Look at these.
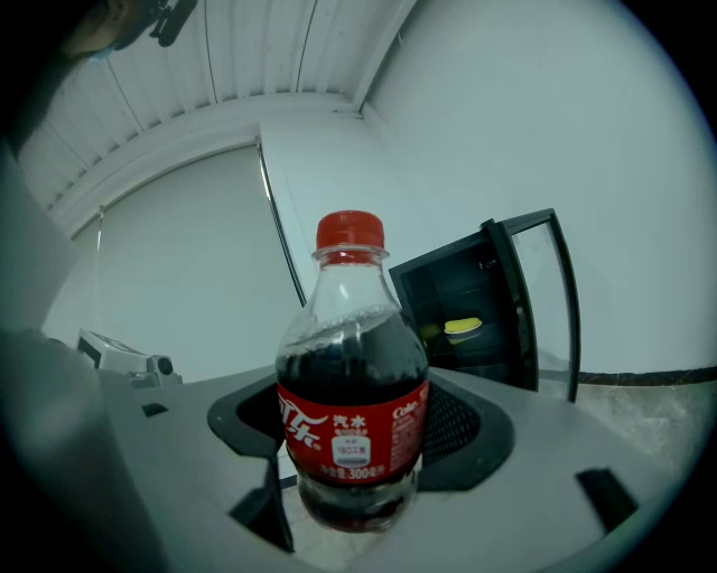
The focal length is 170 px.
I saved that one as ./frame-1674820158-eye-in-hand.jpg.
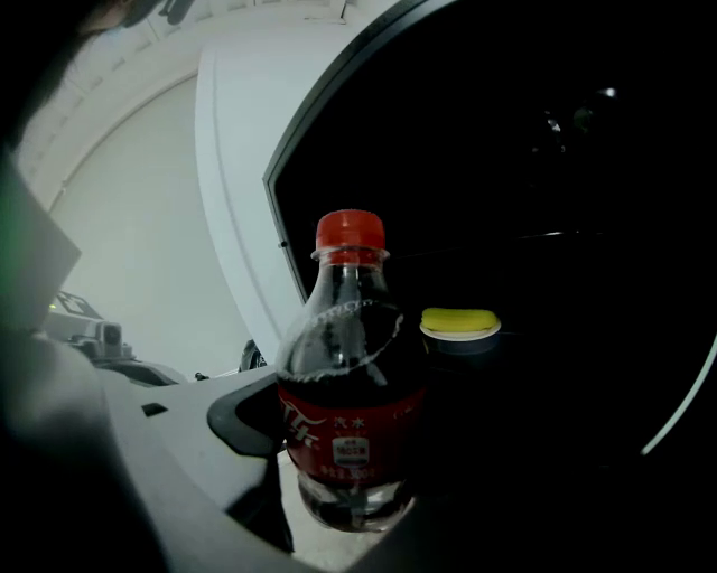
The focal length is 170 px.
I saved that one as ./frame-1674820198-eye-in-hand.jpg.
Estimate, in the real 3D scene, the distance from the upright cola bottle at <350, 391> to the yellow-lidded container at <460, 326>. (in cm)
32.1 cm
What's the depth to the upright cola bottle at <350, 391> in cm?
6.5 cm
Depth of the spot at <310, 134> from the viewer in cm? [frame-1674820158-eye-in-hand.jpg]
108.9 cm
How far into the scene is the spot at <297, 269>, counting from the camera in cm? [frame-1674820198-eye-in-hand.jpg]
21.6 cm
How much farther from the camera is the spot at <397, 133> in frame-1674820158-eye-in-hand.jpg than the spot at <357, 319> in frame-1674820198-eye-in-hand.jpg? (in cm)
104.3 cm
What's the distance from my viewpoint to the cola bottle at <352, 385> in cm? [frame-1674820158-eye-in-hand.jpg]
7.4 cm
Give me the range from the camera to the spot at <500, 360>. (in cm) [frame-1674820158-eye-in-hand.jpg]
61.6 cm
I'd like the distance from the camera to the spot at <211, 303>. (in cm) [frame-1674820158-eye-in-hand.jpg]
85.2 cm
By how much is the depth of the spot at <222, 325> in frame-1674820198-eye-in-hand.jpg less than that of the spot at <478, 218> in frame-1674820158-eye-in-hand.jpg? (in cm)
16.6 cm
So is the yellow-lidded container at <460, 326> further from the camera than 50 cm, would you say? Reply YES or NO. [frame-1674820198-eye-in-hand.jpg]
NO
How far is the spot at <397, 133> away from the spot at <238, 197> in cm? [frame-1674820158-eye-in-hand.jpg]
136.2 cm
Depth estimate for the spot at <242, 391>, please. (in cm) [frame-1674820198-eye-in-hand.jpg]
6.6 cm
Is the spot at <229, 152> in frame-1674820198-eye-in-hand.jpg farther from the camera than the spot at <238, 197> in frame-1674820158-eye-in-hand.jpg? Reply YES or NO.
NO
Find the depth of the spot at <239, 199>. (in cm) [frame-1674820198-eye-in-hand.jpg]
51.1 cm
